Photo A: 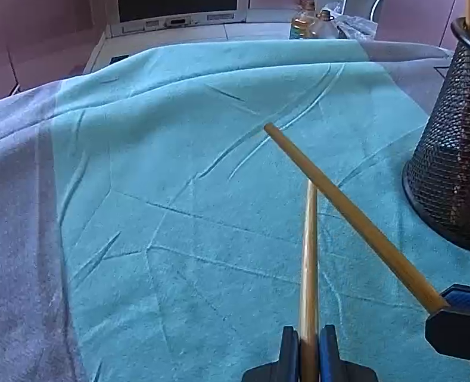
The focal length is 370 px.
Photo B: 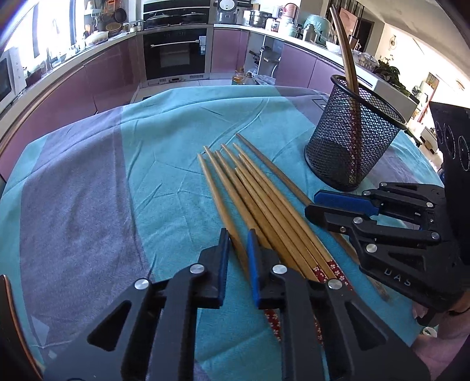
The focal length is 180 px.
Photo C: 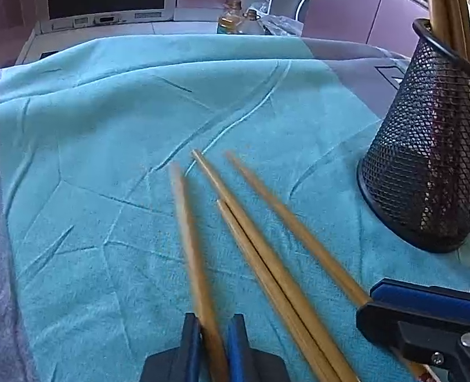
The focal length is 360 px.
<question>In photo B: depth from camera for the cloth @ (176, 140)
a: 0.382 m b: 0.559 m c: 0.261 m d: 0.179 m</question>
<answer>d: 0.179 m</answer>
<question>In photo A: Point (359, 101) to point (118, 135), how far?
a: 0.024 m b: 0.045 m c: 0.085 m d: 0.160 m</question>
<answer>d: 0.160 m</answer>
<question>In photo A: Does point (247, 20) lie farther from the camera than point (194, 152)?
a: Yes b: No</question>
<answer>a: Yes</answer>
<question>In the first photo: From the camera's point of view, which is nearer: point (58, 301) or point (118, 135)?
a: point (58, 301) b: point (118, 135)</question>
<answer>a: point (58, 301)</answer>
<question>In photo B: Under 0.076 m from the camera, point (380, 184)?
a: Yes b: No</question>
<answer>b: No</answer>
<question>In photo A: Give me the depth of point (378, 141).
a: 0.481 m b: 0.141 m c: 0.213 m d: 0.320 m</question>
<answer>c: 0.213 m</answer>
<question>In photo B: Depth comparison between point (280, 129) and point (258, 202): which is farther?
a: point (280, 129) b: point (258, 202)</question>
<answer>a: point (280, 129)</answer>
